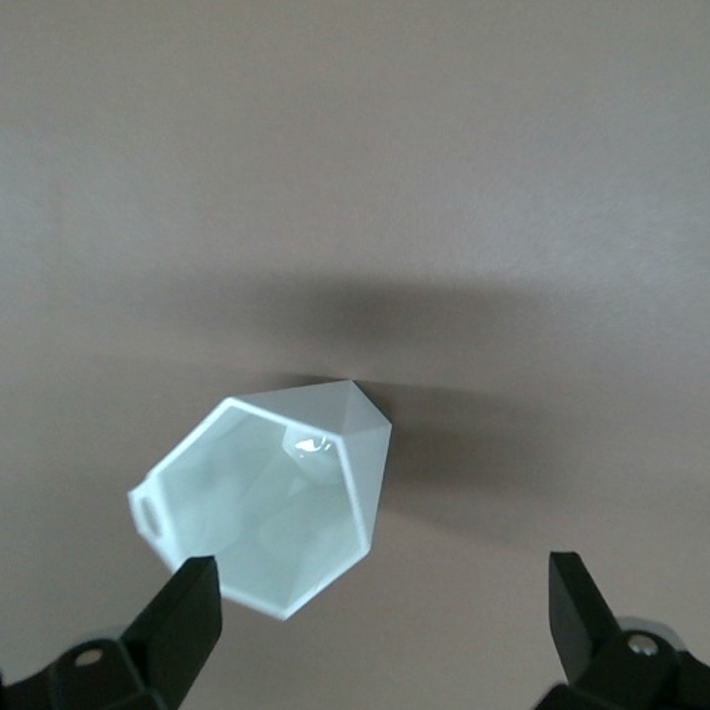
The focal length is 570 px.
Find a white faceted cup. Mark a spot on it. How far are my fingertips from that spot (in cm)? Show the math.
Where the fingertips would meet: pixel (384, 565), depth ~ 16.4 cm
White faceted cup: pixel (281, 466), depth ~ 29.8 cm
Forward = object depth - fingertip depth = 29.8 - 16.4 = 13.4 cm
Right of the fingertips ~ -6.2 cm
Down from the fingertips ~ -0.3 cm
Total distance = sqrt(forward**2 + right**2 + down**2) = sqrt(13.4**2 + (-6.2)**2 + (-0.3)**2) = 14.8 cm
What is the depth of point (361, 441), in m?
0.229
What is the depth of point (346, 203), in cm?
29.1
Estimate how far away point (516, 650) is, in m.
0.308
